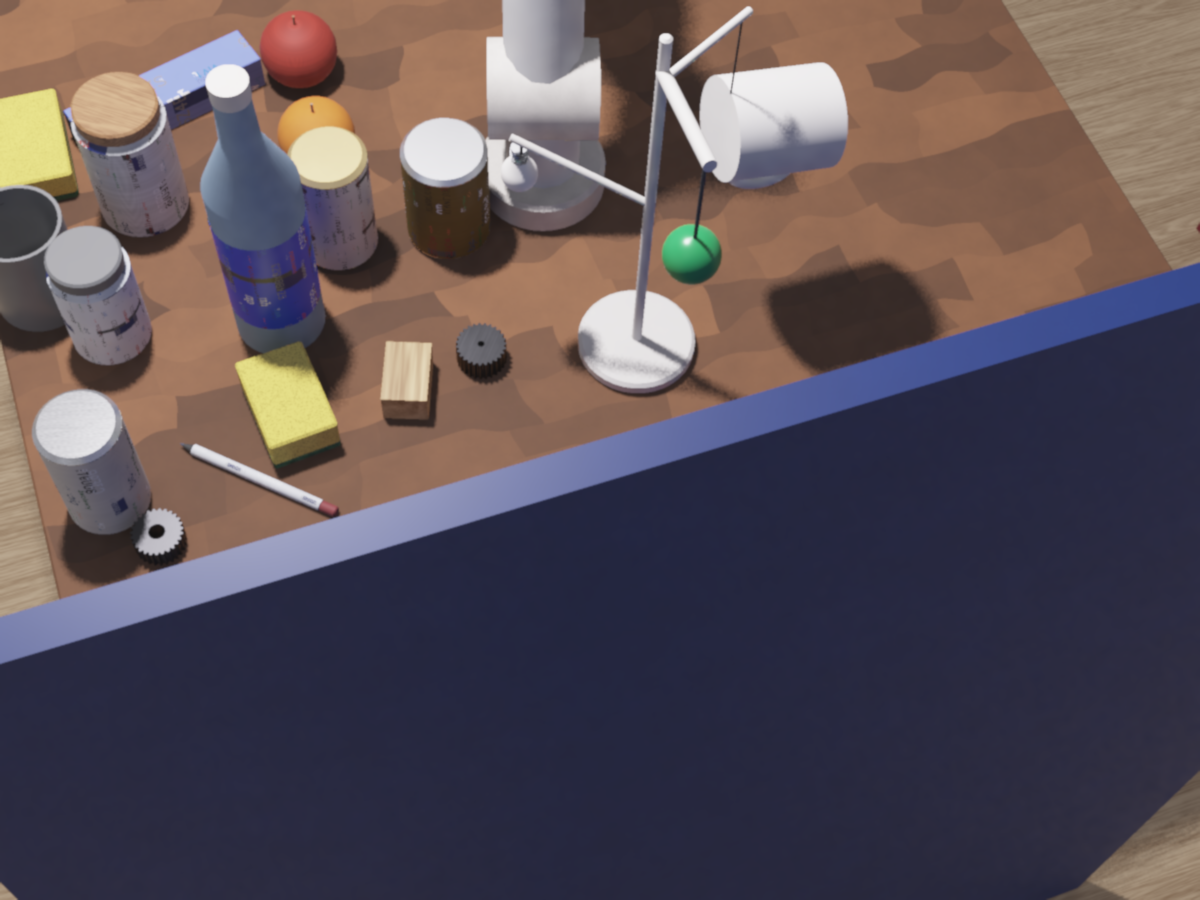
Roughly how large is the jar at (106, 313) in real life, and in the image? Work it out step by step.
Physical size: about 12.3 cm
Edges: (70, 229), (126, 360)
Size in the image = sqrt((126 - 70)^2 + (360 - 229)^2) = 142 px
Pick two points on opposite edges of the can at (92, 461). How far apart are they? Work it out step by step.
Physical size: about 6.5 cm
Edges: (54, 481), (132, 442)
Size in the image = sqrt((132 - 54)^2 + (481 - 442)^2) = 87 px
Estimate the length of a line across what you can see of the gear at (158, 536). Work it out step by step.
Physical size: about 4.1 cm
Edges: (135, 547), (183, 526)
Size in the image = sqrt((183 - 135)^2 + (547 - 526)^2) = 52 px
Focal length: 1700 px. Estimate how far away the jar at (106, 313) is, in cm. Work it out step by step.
Depth = focal length * physical size / size in the image = 1700 * 12.3 / 142 = 147.3 cm
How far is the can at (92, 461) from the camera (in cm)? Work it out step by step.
Depth = focal length * physical size / size in the image = 1700 * 6.5 / 87 = 127.0 cm
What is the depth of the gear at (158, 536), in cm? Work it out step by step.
Depth = focal length * physical size / size in the image = 1700 * 4.1 / 52 = 134.0 cm
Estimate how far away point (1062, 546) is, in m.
1.007
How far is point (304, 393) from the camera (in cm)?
139.4
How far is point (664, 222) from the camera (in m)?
1.537
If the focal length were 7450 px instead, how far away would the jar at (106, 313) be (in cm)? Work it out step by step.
Depth = focal length * physical size / size in the image = 7450 * 12.3 / 142 = 645.3 cm
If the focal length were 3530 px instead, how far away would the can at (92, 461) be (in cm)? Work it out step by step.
Depth = focal length * physical size / size in the image = 3530 * 6.5 / 87 = 263.7 cm
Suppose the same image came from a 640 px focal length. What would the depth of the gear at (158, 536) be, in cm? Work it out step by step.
Depth = focal length * physical size / size in the image = 640 * 4.1 / 52 = 50.5 cm
